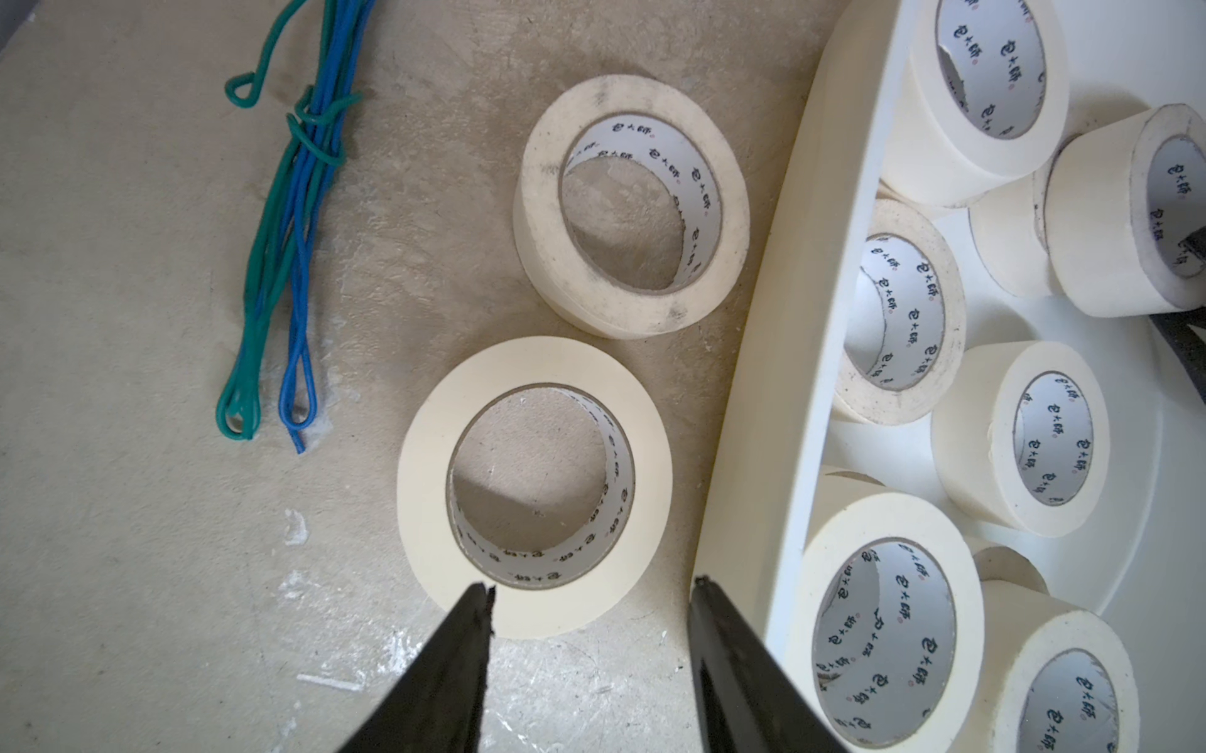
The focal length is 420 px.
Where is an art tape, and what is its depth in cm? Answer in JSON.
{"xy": [965, 443], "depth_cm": 26.5}
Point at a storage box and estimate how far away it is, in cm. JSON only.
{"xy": [797, 365], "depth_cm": 16.6}
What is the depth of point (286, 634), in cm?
17.9
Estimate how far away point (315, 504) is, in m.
0.184
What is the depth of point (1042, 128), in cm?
21.8
